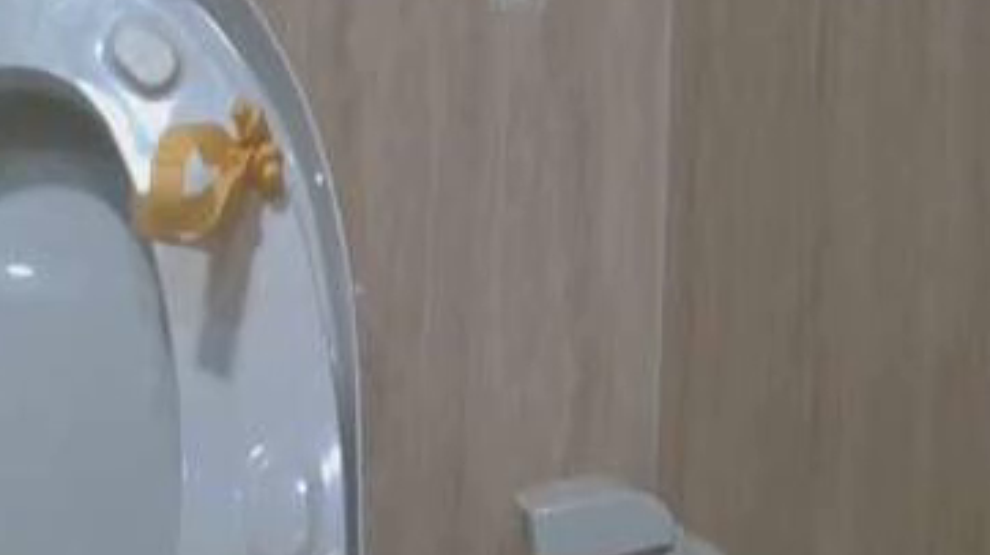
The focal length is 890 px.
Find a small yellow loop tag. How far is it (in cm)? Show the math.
Pixel: (242, 159)
Endpoints: (134, 206), (275, 145)
Apparent size = sqrt((275 - 134)^2 + (206 - 145)^2) = 154 px
Physical size: about 7.3 cm
Distance from the camera = focal length * physical size / apparent size = 890 * 7.3 / 154 = 42.2 cm
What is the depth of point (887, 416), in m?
0.546
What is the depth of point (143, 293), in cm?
49.2
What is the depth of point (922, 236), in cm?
52.3
